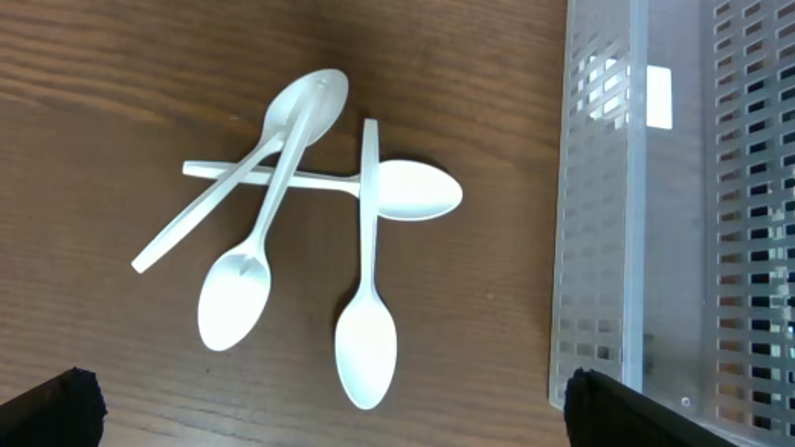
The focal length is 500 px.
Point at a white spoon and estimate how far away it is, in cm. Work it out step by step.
Pixel: (363, 330)
Opposite edges: (365, 122), (365, 408)
Size in pixels = 408 − 122 = 286 px
True size ≈ 16.8 cm
Distance = focal length × true size ÷ size in pixels = 500 × 16.8 ÷ 286 = 29.4 cm
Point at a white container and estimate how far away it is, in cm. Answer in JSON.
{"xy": [682, 298], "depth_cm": 31.8}
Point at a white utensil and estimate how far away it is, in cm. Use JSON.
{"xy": [421, 192], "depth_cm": 30.1}
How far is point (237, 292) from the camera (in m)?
0.28
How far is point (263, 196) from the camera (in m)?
0.30
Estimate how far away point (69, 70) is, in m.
0.30
